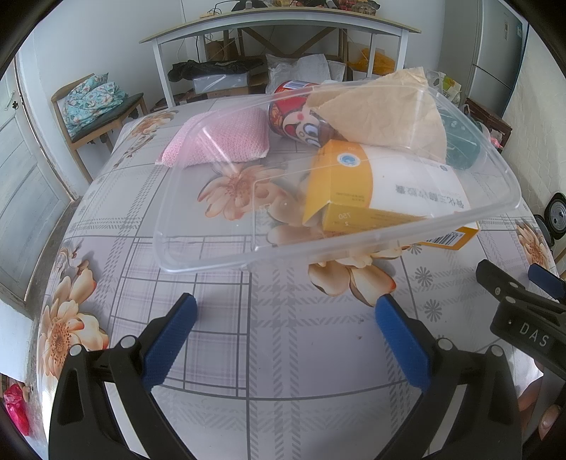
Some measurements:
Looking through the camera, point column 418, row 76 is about 9.3 cm away.
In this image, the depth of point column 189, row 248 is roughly 14.0 cm.
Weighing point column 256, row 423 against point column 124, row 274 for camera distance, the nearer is point column 256, row 423.
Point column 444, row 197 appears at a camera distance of 11.7 cm.
